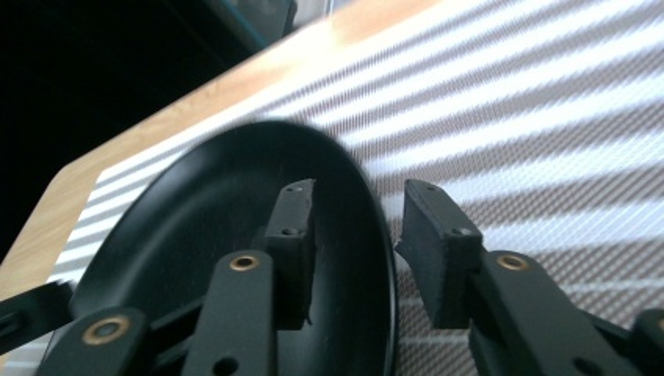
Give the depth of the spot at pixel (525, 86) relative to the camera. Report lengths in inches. 5.5 inches
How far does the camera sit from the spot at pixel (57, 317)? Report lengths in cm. 16.8 centimetres
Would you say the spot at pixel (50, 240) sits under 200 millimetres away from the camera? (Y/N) N
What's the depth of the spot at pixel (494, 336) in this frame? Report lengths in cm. 6.4 centimetres
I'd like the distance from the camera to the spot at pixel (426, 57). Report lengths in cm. 17.9 centimetres
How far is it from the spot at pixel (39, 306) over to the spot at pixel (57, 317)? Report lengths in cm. 0.9 centimetres
